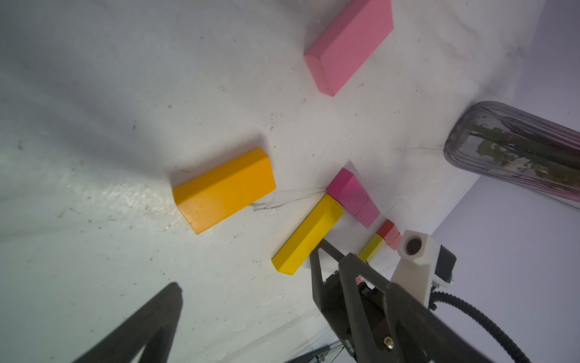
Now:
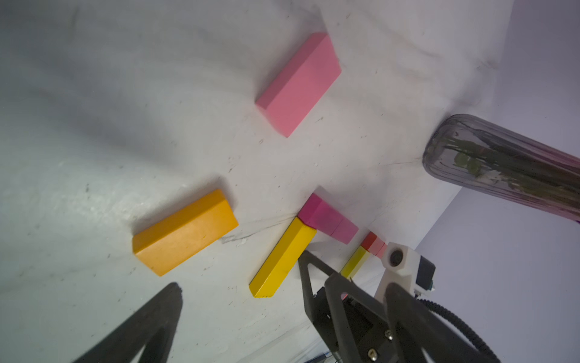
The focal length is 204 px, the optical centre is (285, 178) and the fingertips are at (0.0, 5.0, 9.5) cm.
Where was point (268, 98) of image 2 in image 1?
[320, 48]
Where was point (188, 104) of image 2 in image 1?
[241, 44]
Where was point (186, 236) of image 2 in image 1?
[223, 195]
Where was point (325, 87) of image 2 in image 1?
[375, 44]
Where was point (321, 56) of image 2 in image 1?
[375, 9]
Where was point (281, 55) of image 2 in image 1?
[335, 4]
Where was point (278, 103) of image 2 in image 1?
[330, 55]
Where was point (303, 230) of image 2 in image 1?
[332, 206]
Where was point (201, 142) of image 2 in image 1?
[248, 91]
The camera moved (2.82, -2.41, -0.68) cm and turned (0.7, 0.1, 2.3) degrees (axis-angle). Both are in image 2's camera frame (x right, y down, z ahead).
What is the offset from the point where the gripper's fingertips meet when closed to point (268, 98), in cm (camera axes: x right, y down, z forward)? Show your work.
In image 1: (320, 48)
Lens distortion: small
Corrected for the turn = (320, 48) rotated by (-0.7, -0.1, -2.3) degrees = (314, 50)
Parallax in y = 50 − 98 = -48 px
Pixels from centre = 50 − 178 = -128 px
Depth = (focal length × move down − pixels from centre × move ahead) ÷ parallax = (204 × (-2.41) − (-128) × (-0.68)) ÷ (-48) = (-491.64 − 87.04) ÷ (-48) = -578.68 ÷ (-48) = 12.1 cm
Right of the camera ≈ -1.0 cm
Down from the camera ≈ -4.5 cm
From the fingertips = (right, down, depth) − fingertips = (-1.0, -4.5, 12.1) − (0.0, 5.0, 9.5) = (-1.0, -9.5, 2.6) cm
Would closing now pinch that exact spot? no
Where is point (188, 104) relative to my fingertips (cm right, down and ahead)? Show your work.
In image 1: (241, 44)
Lens distortion: small
Corrected for the turn = (241, 44) rotated by (-0.7, -0.1, -2.3) degrees = (236, 49)
Parallax in y = 49 − 104 = -55 px
Pixels from centre = 49 − 178 = -129 px
Depth = (focal length × move down − pixels from centre × move ahead) ÷ parallax = (204 × (-2.41) − (-129) × (-0.68)) ÷ (-55) = (-491.64 − 87.72) ÷ (-55) = -579.36 ÷ (-55) = 10.5 cm
Right of the camera ≈ -5.0 cm
Down from the camera ≈ -3.6 cm
From the fingertips = (right, down, depth) − fingertips = (-5.0, -3.6, 10.5) − (0.0, 5.0, 9.5) = (-5.0, -8.6, 1.0) cm
Would closing now pinch that exact spot? no
